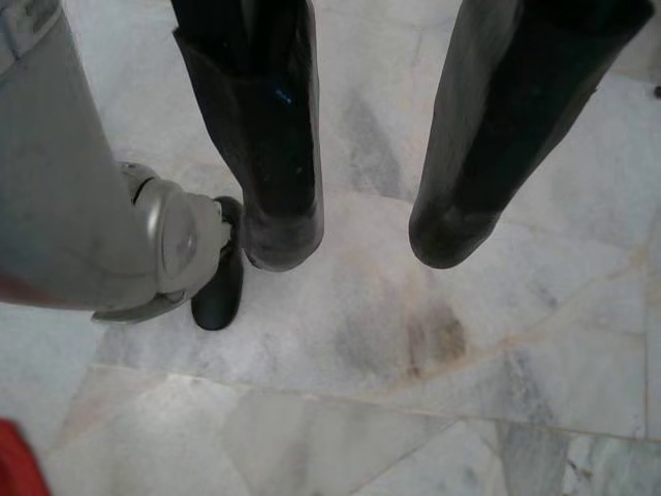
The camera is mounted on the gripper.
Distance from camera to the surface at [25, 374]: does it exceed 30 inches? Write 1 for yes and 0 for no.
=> 0
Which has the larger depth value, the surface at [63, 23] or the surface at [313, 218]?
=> the surface at [63, 23]
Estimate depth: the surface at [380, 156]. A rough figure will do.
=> 25 inches
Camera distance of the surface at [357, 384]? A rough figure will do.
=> 23 inches
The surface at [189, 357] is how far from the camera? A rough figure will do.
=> 22 inches
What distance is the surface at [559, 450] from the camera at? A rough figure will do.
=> 24 inches
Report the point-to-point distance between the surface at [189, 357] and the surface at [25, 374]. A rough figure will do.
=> 8 inches
